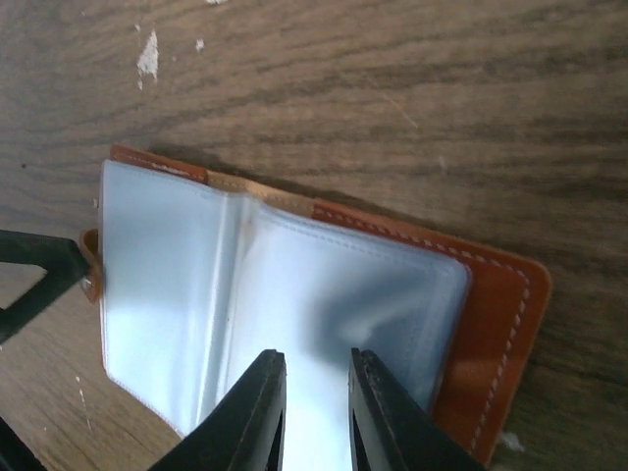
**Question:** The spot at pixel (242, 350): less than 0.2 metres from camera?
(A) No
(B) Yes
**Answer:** (B) Yes

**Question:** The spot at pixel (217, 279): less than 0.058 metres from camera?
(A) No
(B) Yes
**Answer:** (A) No

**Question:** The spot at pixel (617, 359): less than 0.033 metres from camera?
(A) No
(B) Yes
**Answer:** (A) No

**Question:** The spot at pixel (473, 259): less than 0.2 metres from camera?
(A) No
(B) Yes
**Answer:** (B) Yes

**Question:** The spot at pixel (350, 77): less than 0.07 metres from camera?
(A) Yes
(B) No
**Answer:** (B) No

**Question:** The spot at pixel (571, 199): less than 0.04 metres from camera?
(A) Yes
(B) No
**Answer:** (B) No

